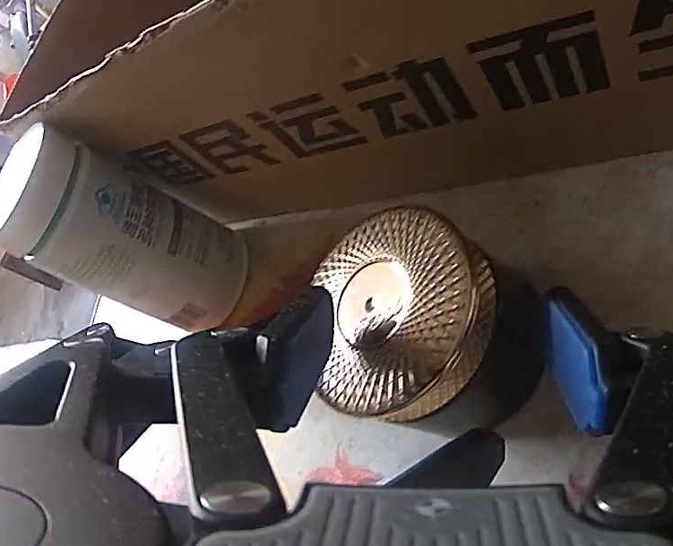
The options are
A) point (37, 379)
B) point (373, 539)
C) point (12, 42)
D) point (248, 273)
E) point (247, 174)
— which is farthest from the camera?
point (12, 42)

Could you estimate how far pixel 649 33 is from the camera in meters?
0.127

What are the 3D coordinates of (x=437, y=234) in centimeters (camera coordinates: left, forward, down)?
(-2.2, 14.5, -0.8)

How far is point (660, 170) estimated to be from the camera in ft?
0.586

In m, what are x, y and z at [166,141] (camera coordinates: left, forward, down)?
(0.064, 0.242, -0.047)

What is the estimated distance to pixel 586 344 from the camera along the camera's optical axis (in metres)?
0.103

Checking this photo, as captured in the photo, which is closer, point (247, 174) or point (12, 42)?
point (247, 174)

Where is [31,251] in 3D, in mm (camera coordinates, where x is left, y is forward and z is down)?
(120, 246, -4)

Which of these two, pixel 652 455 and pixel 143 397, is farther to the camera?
pixel 143 397

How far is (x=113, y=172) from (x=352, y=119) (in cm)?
11.6

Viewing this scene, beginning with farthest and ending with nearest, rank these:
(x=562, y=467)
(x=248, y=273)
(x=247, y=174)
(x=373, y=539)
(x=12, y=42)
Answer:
(x=12, y=42) > (x=248, y=273) > (x=247, y=174) > (x=562, y=467) > (x=373, y=539)

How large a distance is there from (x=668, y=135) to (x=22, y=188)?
218mm

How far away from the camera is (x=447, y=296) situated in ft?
0.451

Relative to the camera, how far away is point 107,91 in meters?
0.211

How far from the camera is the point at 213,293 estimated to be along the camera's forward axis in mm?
288

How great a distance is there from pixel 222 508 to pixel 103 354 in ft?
0.131

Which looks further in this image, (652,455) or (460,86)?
(460,86)

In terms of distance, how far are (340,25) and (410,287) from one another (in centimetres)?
6.3

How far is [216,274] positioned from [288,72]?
13.1 centimetres

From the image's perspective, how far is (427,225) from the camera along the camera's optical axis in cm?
14.7

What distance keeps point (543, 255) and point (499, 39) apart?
78 millimetres

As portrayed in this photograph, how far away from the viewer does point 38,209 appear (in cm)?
23.5

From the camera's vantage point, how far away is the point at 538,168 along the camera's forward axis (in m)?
0.204
